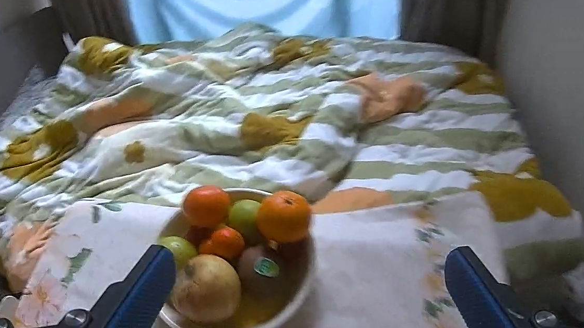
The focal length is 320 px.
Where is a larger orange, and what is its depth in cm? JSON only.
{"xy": [282, 220], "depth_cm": 32.0}
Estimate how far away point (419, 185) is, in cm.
61.7
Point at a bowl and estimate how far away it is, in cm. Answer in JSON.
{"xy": [177, 227], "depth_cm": 37.8}
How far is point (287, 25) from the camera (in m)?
1.429
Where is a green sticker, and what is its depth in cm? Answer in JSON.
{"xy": [265, 267], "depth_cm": 30.9}
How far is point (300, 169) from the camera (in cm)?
64.3
